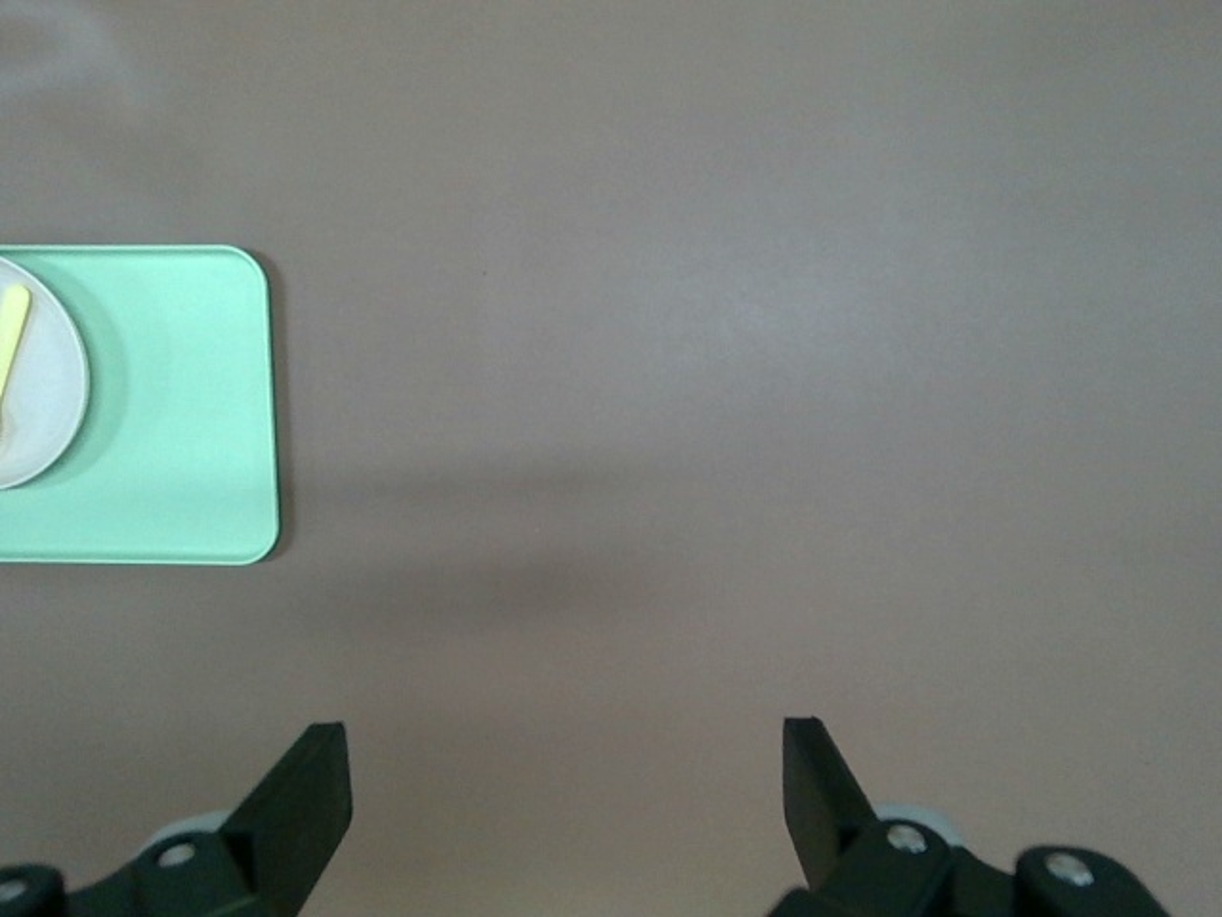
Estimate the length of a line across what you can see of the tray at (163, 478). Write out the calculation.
Real size ≈ 26.6 cm
Edge pixels: (139, 247), (139, 562)
Apparent size = 562 - 247 = 315 px
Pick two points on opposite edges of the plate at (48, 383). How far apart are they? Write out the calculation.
Real size ≈ 6.5 cm
Edge pixels: (12, 373), (86, 373)
Apparent size = 86 - 12 = 74 px
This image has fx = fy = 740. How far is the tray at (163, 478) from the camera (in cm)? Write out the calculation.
Depth = focal length · real size / apparent size = 740 · 26.6 / 315 = 62.5 cm
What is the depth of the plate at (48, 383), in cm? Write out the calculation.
Depth = focal length · real size / apparent size = 740 · 6.5 / 74 = 65.0 cm
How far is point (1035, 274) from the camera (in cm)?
58.3
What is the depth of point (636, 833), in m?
0.649
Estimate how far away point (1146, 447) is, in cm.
59.5
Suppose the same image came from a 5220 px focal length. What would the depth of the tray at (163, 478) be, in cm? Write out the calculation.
Depth = focal length · real size / apparent size = 5220 · 26.6 / 315 = 440.8 cm
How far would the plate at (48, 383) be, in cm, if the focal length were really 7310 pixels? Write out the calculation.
Depth = focal length · real size / apparent size = 7310 · 6.5 / 74 = 642.1 cm
